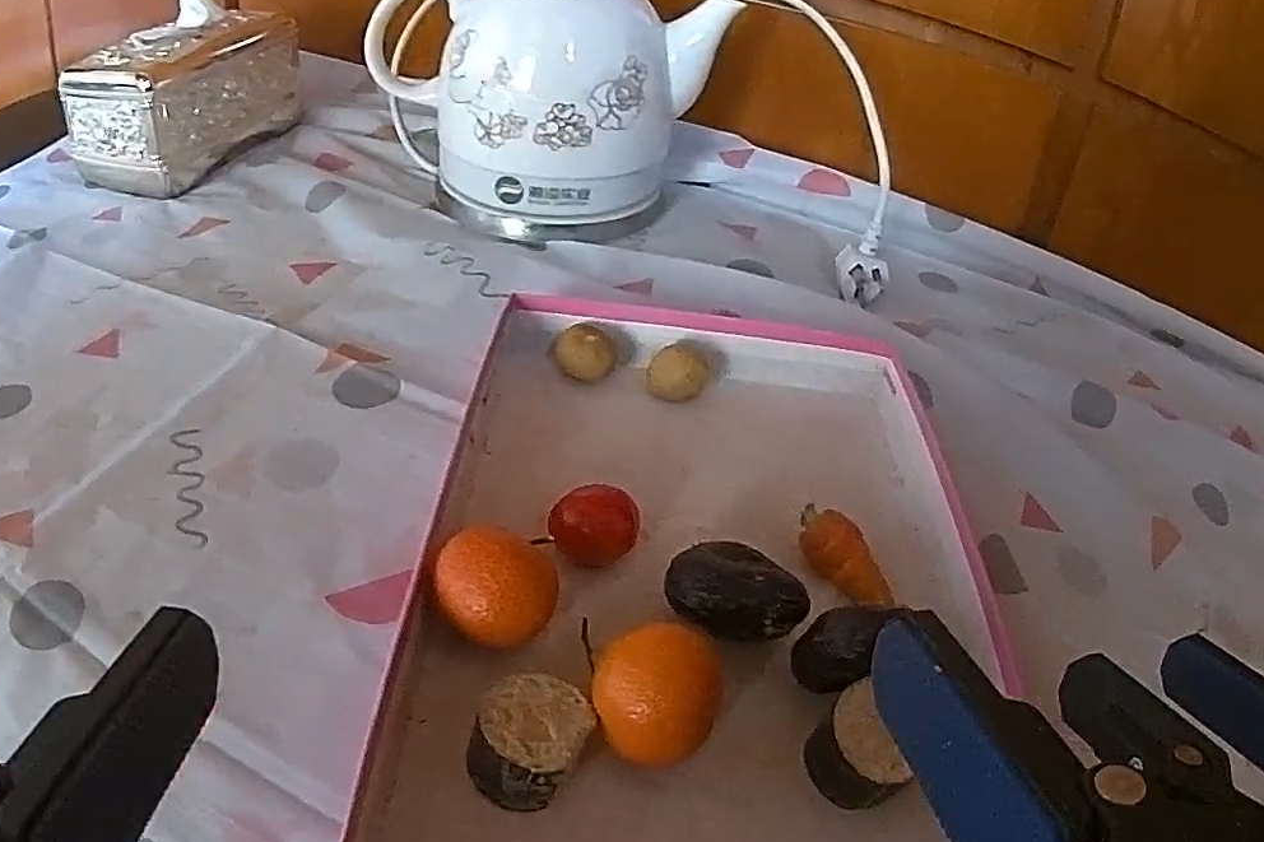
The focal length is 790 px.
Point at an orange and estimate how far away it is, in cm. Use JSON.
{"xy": [661, 674], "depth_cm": 19.5}
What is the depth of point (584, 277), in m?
0.42
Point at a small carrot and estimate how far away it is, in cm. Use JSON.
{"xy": [831, 542], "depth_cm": 26.0}
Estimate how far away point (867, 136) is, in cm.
52.0
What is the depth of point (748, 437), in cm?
32.9
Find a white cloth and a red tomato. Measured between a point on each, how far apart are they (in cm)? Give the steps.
White cloth: at (52, 409), depth ≈ 31.3 cm
Red tomato: at (590, 525), depth ≈ 25.7 cm
Difference in the image plane ≈ 24.7 cm
Depth difference = 31.3 - 25.7 = 5.6 cm
Straight-line distance = √(difference in the image plane² + depth difference²) = √(24.7² + 5.6²) = 25.3 cm
